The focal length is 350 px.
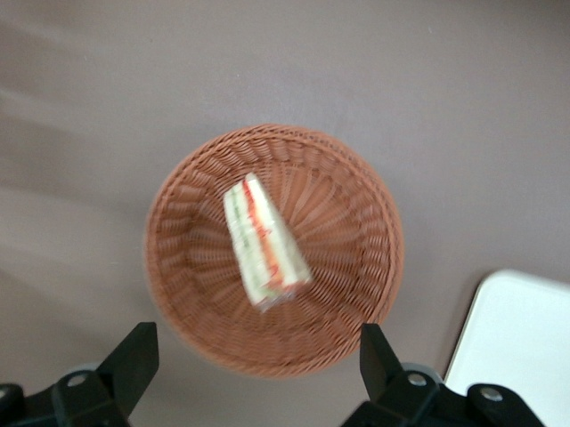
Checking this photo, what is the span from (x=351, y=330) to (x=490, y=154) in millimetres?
278

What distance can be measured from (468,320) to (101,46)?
1.890ft

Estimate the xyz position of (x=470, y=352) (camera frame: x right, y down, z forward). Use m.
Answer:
(0.247, 0.181, 0.462)

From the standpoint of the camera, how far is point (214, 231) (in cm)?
43.1

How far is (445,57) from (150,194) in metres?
0.399

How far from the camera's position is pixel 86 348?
46.5 centimetres

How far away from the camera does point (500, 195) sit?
0.435m

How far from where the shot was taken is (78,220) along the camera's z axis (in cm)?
44.2

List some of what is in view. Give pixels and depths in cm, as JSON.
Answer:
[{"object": "basket", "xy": [356, 205], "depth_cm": 41.5}, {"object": "sandwich", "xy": [263, 245], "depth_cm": 34.0}, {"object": "tray", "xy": [525, 348], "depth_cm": 46.0}]

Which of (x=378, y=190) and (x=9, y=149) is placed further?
(x=9, y=149)

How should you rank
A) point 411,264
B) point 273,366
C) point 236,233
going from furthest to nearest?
point 411,264, point 273,366, point 236,233

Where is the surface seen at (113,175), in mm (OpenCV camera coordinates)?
(-219, -54, 434)

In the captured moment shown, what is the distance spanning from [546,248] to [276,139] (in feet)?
1.230

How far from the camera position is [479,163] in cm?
43.0

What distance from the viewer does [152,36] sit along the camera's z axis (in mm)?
411

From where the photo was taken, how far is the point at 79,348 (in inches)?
18.32

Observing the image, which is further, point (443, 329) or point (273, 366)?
point (443, 329)

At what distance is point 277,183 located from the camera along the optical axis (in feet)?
1.372
